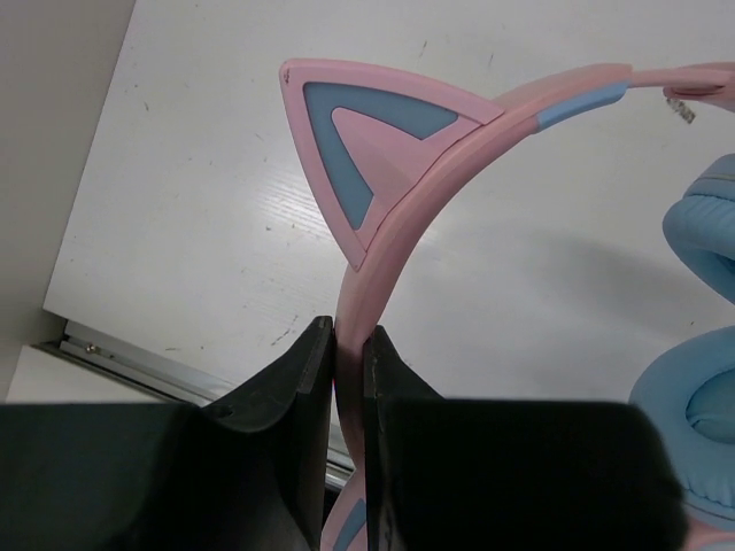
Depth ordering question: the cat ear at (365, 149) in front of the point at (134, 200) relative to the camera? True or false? True
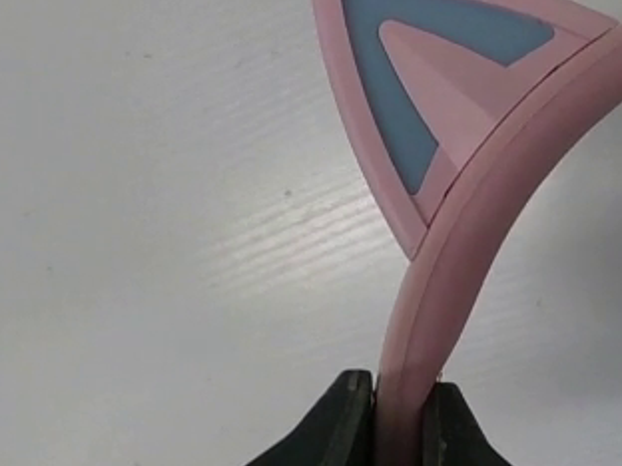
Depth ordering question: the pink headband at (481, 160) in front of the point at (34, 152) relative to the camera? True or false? True
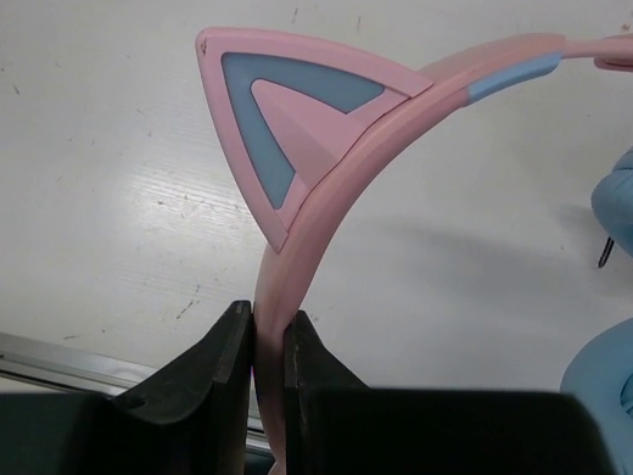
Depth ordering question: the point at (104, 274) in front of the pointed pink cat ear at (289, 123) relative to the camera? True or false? False
